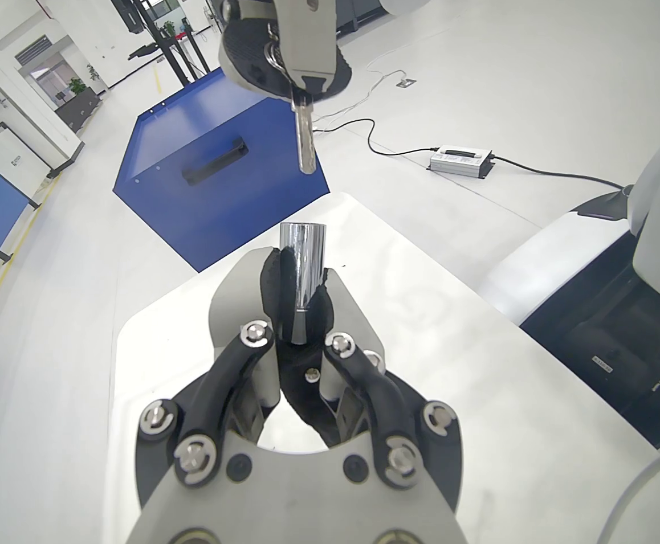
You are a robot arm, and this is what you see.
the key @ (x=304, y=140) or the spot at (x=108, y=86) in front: The key @ (x=304, y=140).
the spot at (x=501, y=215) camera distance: 121 centimeters.
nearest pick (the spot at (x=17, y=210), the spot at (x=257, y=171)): The spot at (x=257, y=171).
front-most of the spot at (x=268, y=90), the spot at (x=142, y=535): The spot at (x=142, y=535).
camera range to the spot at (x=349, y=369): 8 centimeters.
